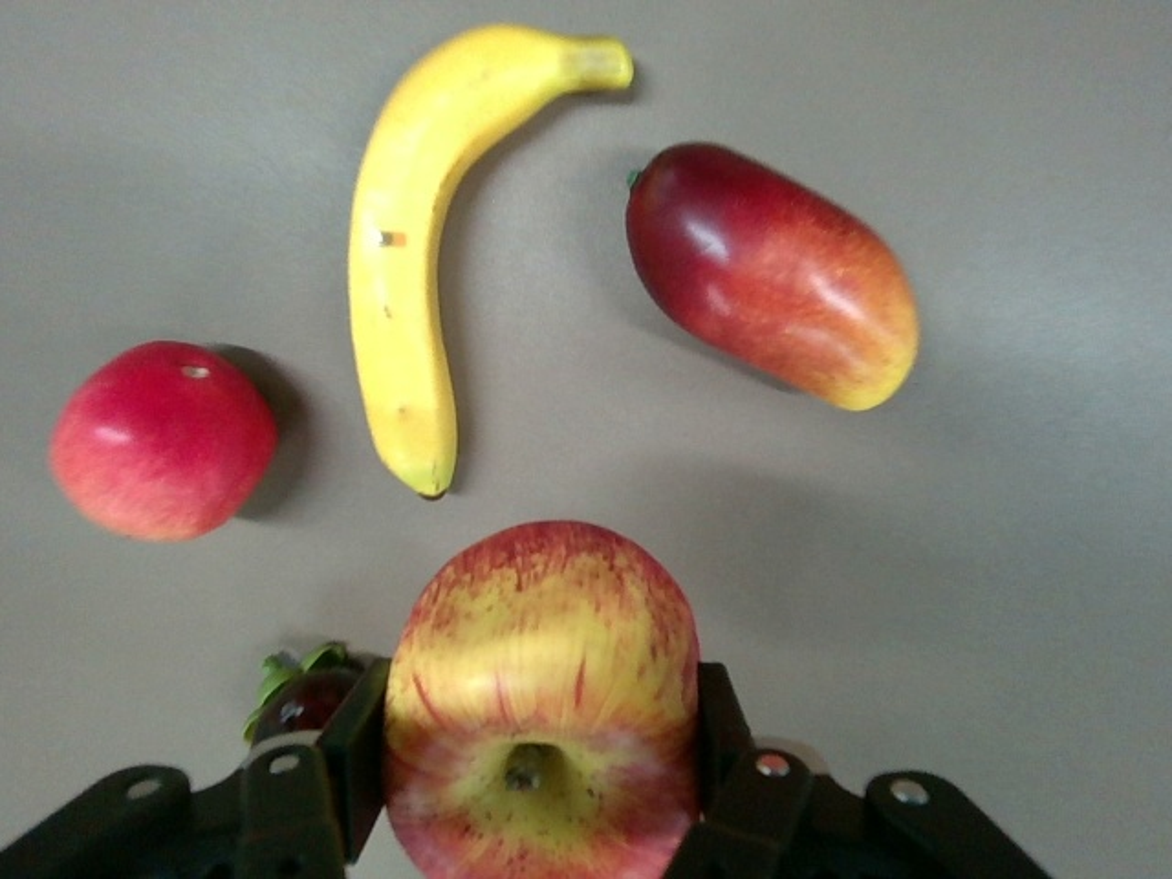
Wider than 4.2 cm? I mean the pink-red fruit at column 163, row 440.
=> Yes.
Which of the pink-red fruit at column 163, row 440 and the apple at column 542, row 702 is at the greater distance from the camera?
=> pink-red fruit
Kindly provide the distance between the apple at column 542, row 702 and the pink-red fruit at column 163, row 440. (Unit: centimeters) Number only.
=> 20.9
